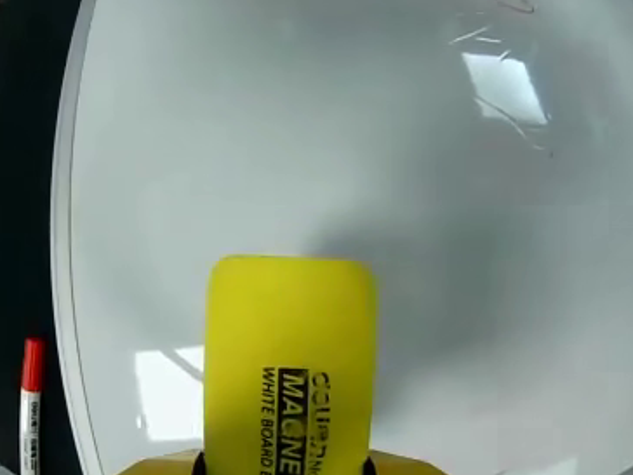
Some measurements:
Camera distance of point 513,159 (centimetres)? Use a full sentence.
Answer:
Along the camera's viewing axis, point 513,159 is 21 centimetres out.
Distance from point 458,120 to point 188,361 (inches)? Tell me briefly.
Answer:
Straight-line distance, point 188,361 to point 458,120: 9 inches.
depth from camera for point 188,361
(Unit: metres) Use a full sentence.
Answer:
Looking through the camera, point 188,361 is about 0.19 metres away.
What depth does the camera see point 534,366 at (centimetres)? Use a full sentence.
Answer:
From the lens, point 534,366 is about 19 centimetres away.
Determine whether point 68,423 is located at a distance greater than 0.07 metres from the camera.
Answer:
Yes
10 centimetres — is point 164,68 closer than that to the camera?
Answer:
No
